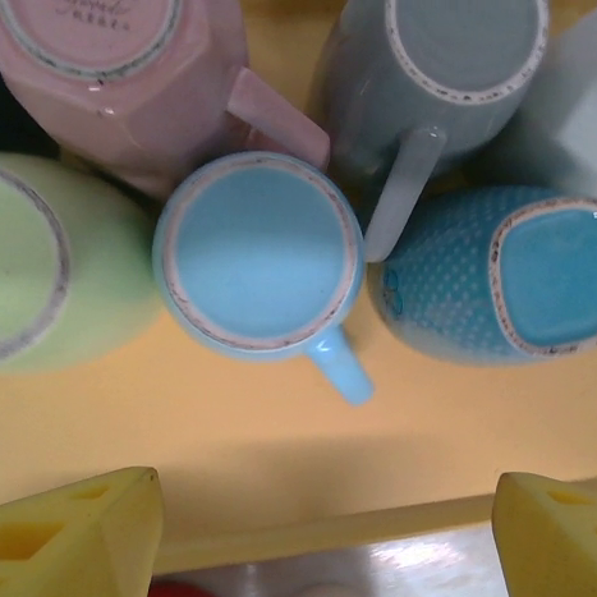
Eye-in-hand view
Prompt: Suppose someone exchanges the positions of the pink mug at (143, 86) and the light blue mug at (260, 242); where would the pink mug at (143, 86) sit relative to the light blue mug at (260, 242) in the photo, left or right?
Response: right

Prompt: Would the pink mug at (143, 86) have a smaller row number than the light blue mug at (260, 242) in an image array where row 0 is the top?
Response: yes

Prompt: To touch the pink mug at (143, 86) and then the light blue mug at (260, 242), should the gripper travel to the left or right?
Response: right

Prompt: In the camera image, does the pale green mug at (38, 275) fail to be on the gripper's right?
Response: yes

